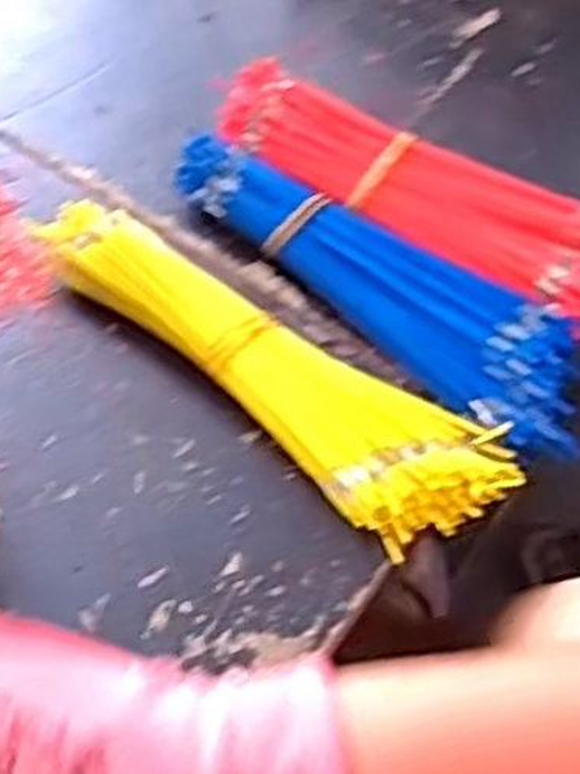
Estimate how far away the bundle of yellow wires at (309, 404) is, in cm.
55.8
